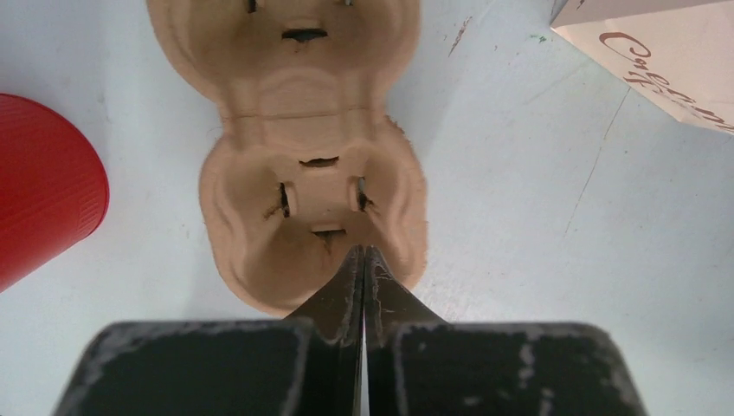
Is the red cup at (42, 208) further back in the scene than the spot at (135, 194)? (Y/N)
N
